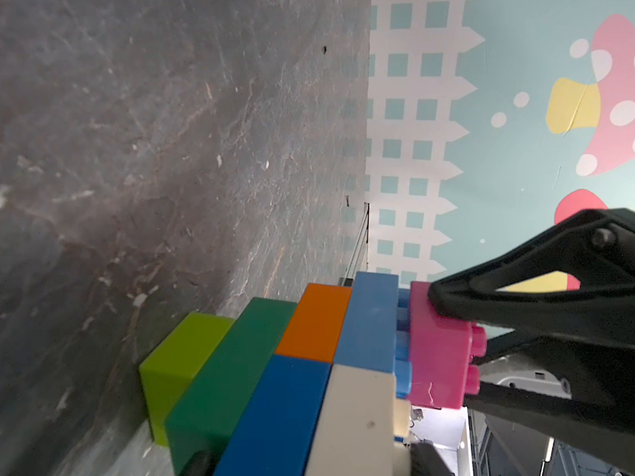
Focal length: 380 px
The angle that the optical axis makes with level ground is 13 degrees.
